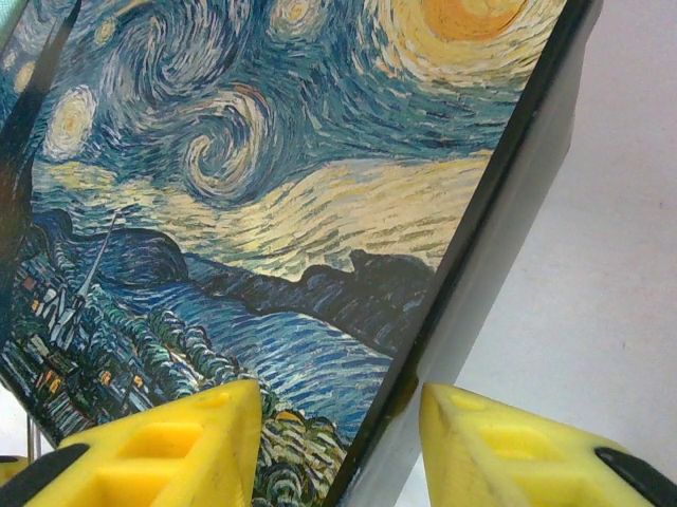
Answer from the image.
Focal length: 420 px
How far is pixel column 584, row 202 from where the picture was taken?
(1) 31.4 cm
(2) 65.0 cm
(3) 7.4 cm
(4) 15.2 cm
4
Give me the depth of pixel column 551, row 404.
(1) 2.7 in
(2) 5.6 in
2
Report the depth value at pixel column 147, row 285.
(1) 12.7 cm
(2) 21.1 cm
1
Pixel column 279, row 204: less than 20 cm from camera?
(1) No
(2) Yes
2
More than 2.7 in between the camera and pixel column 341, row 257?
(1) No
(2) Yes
2
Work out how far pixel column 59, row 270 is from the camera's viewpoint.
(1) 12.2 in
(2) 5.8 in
2
